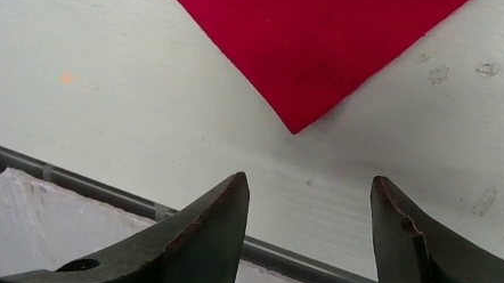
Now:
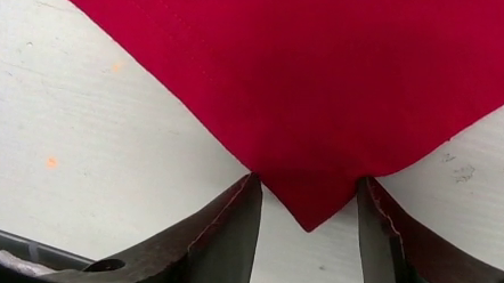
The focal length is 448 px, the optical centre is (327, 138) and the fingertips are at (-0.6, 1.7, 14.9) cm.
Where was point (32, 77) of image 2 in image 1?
out of view
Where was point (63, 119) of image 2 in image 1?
[77, 32]
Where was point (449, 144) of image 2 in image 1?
[425, 41]
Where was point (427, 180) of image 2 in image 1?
[405, 83]
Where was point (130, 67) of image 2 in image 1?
out of view
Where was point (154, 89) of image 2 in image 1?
out of view
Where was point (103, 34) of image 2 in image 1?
out of view
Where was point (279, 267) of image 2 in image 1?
[267, 182]
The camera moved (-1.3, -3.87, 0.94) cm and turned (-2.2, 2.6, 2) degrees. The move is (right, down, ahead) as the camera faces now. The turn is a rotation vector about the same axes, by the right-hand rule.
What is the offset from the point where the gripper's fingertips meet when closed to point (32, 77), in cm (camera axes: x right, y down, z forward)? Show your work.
In image 1: out of view, so can't triangulate
Depth by eye ≈ 15.6 cm
Right of the camera = (x − centre x) × depth ÷ focal length = (32 − 327) × 15.6 ÷ 448 = -10.3 cm
Down from the camera = (y − centre y) × depth ÷ focal length = (77 − 138) × 15.6 ÷ 448 = -2.1 cm
Offset = (right, down, depth) − fingertips = (-10.3, -2.1, 15.6) − (-0.6, 1.7, 14.9) = (-9.7, -3.8, 0.7) cm
Between the fingers? no
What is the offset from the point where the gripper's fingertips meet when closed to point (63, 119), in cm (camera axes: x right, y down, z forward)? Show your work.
In image 1: (77, 32)
Lens distortion: small
Corrected for the turn = (77, 32) rotated by (2.2, -2.6, -2) degrees = (43, 20)
Shift in y = 20 − 119 = -99 px
Pixels from centre = 20 − 138 = -118 px
Depth = (focal length × move down − pixels from centre × move ahead) ÷ shift = (448 × (-3.87) − (-118) × 0.94) ÷ (-99) = (-1733.76 − (-110.92)) ÷ (-99) = -1622.84 ÷ (-99) = 16.4 cm
Right of the camera = (x − centre x) × depth ÷ focal length = (63 − 327) × 16.4 ÷ 448 = -9.7 cm
Down from the camera = (y − centre y) × depth ÷ focal length = (119 − 138) × 16.4 ÷ 448 = -0.7 cm
Offset = (right, down, depth) − fingertips = (-9.7, -0.7, 16.4) − (-0.6, 1.7, 14.9) = (-9.1, -2.4, 1.5) cm
Between the fingers? no
